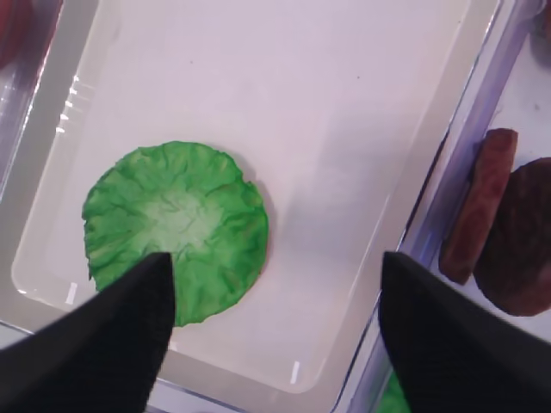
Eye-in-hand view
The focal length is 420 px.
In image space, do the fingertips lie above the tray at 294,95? No.
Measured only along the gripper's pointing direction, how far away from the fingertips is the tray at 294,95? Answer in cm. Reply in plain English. To be level with the tray at 294,95, the gripper must still advance 18.3 cm.
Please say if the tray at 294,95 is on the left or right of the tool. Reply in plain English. To line up with the tray at 294,95, the gripper must shift right.
